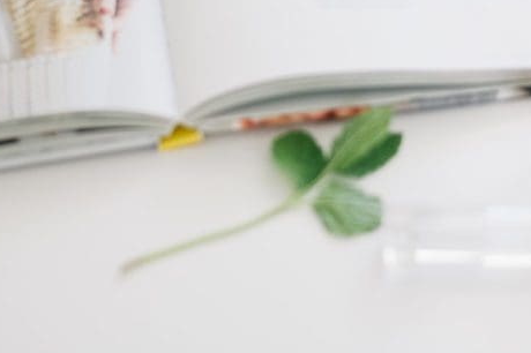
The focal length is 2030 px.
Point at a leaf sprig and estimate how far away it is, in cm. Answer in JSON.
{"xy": [318, 180], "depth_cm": 85.9}
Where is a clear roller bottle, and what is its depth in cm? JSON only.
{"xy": [530, 239], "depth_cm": 83.0}
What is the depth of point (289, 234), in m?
0.85
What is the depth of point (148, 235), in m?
0.85
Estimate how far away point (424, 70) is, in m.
0.88
